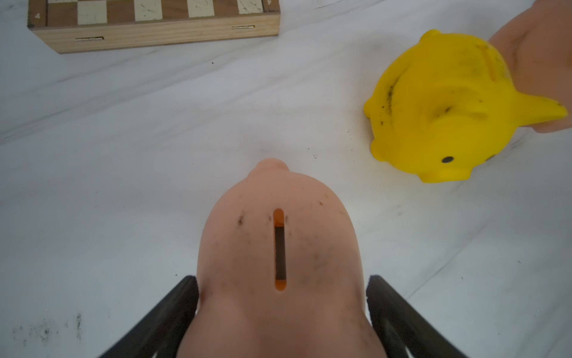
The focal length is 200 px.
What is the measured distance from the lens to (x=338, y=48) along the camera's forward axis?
0.248m

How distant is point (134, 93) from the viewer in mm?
212

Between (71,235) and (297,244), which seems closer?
(297,244)

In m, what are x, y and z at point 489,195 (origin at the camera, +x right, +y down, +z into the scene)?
(0.240, 0.023, 0.233)

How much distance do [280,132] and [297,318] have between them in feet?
0.577

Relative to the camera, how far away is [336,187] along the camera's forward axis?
0.216 m

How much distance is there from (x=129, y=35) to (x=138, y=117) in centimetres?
8.0

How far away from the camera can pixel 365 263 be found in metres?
0.205

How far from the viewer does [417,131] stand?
151 mm

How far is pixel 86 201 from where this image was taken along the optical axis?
0.620ft

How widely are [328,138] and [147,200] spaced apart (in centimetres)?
19.4

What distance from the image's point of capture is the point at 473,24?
0.276 meters

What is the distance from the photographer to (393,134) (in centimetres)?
17.1

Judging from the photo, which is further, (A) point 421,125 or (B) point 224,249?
(A) point 421,125

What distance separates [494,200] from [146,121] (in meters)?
0.396

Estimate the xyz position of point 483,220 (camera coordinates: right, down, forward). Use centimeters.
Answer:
(22.6, 4.9, 22.7)

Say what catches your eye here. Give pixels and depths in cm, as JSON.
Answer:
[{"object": "counter", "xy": [124, 155], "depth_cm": 20.0}, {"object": "pink piggy bank", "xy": [278, 191], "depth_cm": 9.1}]

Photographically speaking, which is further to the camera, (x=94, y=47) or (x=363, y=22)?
(x=363, y=22)
